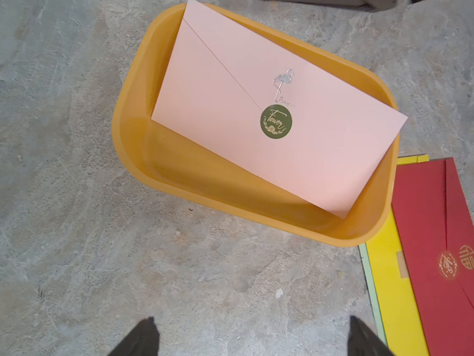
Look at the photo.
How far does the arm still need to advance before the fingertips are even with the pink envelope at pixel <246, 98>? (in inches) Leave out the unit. 8
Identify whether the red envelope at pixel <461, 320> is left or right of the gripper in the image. right
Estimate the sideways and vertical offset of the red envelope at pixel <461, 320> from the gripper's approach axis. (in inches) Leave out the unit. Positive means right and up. 9, -7
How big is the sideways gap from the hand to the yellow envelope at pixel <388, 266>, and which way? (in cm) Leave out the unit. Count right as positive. 14
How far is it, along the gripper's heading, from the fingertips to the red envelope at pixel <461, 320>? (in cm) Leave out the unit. 14
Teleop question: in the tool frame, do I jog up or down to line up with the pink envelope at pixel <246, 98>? up
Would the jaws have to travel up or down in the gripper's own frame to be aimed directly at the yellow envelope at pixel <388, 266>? down
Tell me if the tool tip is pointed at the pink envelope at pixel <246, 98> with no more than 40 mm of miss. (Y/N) Y
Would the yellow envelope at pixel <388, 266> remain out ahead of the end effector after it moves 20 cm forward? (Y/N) N
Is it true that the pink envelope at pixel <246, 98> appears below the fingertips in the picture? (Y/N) N
